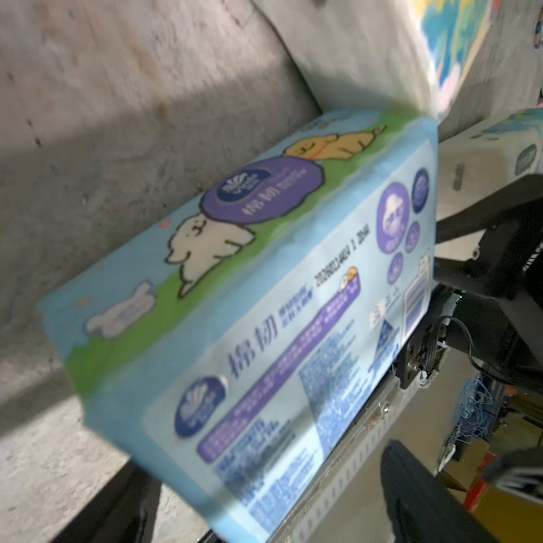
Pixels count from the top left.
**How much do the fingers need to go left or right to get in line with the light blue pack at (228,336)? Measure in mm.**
11 mm left.

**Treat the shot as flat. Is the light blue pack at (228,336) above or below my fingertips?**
Above.

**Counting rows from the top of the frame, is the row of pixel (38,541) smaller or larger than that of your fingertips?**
Larger.

